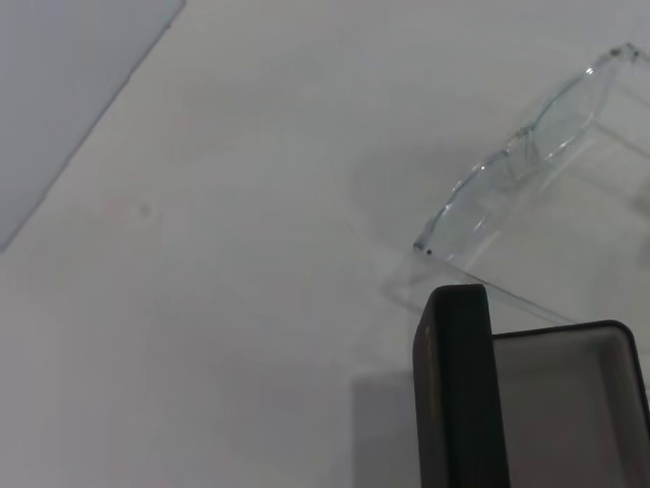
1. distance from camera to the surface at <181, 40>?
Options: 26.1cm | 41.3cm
41.3cm
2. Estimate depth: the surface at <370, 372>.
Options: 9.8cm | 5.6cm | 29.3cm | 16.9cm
29.3cm
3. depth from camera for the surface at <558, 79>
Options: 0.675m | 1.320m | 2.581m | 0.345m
0.345m
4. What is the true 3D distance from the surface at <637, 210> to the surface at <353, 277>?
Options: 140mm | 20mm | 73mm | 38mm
140mm
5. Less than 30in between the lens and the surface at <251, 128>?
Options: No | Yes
Yes
